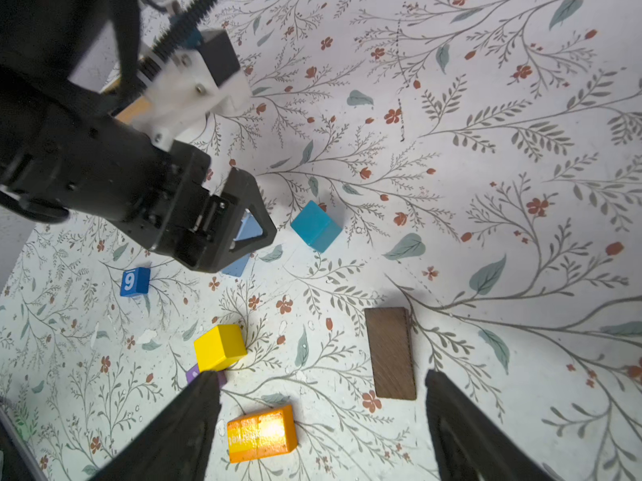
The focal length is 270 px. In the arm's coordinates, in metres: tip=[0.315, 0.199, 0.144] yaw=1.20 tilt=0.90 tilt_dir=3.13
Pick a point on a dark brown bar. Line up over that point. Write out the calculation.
Dark brown bar: at (392, 354)
Where the gripper would land: (386, 362)
Error right in the image ≈ 0.005 m
Error up in the image ≈ 0.006 m
Image right, in the arm's axes = (cos(yaw), sin(yaw)) = (cos(1.20), sin(1.20)) = (0.362, 0.932)
Image up, in the arm's axes = (-sin(yaw), cos(yaw)) = (-0.932, 0.362)
Move = error right * image right + error up * image up = 0.005 * (0.362, 0.932) + 0.006 * (-0.932, 0.362) = (-0.004, 0.007) m
Target = tip + move = (0.315, 0.199) + (-0.004, 0.007) = (0.311, 0.206) m
Distance to move = sqrt((-0.004)^2 + 0.007^2) = 0.008 m
Lined up already (within 0.02 m)? 0.008 < 0.02, so yes
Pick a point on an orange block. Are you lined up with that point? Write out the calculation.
Orange block: at (263, 433)
Where the gripper would land: (386, 362)
Error right in the image ≈ -0.103 m
Error up in the image ≈ -0.051 m
Image right, in the arm's axes = (cos(yaw), sin(yaw)) = (cos(1.20), sin(1.20)) = (0.362, 0.932)
Image up, in the arm's axes = (-sin(yaw), cos(yaw)) = (-0.932, 0.362)
Move = error right * image right + error up * image up = -0.103 * (0.362, 0.932) + (-0.051) * (-0.932, 0.362) = (0.010, -0.114) m
Target = tip + move = (0.315, 0.199) + (0.010, -0.114) = (0.325, 0.085) m
Distance to move = sqrt(0.010^2 + (-0.114)^2) = 0.114 m
Lined up (within 0.02 m)? 0.114 >= 0.02, so no
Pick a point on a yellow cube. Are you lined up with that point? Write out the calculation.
Yellow cube: at (220, 348)
Where the gripper would land: (386, 362)
Error right in the image ≈ -0.140 m
Error up in the image ≈ 0.010 m
Image right, in the arm's axes = (cos(yaw), sin(yaw)) = (cos(1.20), sin(1.20)) = (0.362, 0.932)
Image up, in the arm's axes = (-sin(yaw), cos(yaw)) = (-0.932, 0.362)
Move = error right * image right + error up * image up = -0.140 * (0.362, 0.932) + 0.010 * (-0.932, 0.362) = (-0.060, -0.127) m
Target = tip + move = (0.315, 0.199) + (-0.060, -0.127) = (0.255, 0.072) m
Distance to move = sqrt((-0.060)^2 + (-0.127)^2) = 0.140 m
Lined up (within 0.02 m)? 0.140 >= 0.02, so no
